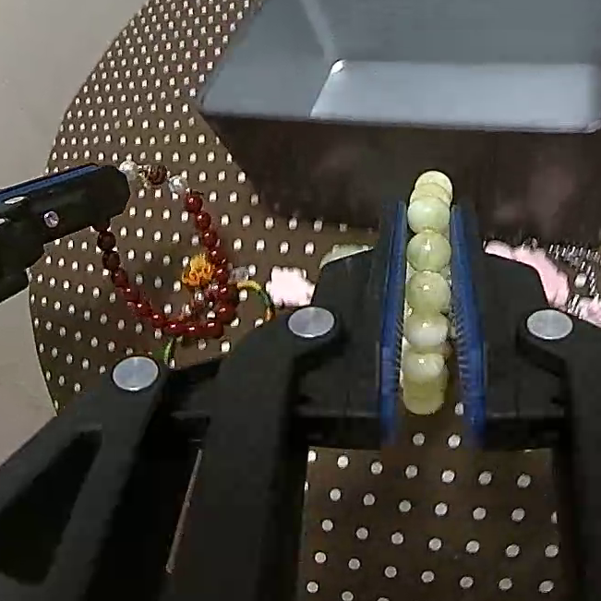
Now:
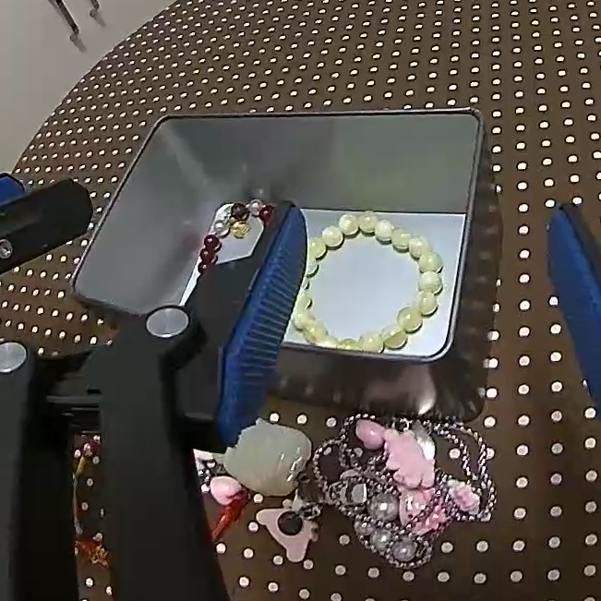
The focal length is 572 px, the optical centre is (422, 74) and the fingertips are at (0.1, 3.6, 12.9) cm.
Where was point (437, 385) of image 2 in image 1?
[571, 198]
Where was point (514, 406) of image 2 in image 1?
out of view
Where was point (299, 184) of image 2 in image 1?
[422, 36]
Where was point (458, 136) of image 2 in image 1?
out of view
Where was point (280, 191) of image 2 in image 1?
[400, 47]
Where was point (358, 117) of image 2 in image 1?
out of view
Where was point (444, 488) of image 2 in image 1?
[575, 307]
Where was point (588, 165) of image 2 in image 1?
out of view
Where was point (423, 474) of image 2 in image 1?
[556, 289]
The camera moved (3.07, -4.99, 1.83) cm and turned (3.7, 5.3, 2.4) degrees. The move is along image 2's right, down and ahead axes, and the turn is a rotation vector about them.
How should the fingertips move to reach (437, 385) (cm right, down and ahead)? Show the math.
Same point in image 1: (571, 198)
Lens distortion: too large to triangulate
Depth by eye: about 14.6 cm
Right of the camera: about 0.4 cm
Down from the camera: about 8.9 cm
From the fingertips = (right, down, depth) - fingertips = (0.4, 8.9, 14.6) - (0.1, 3.6, 12.9) = (0.3, 5.3, 1.7) cm
If I closed now, would that point be between the fingertips? no
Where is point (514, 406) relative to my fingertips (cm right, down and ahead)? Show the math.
Same point in image 1: out of view, so can't triangulate
Depth by eye: about 17.6 cm
Right of the camera: about 3.3 cm
Down from the camera: about 11.8 cm
From the fingertips = (right, down, depth) - fingertips = (3.3, 11.8, 17.6) - (0.1, 3.6, 12.9) = (3.2, 8.2, 4.7) cm
If I closed now, would that point be between the fingertips? no
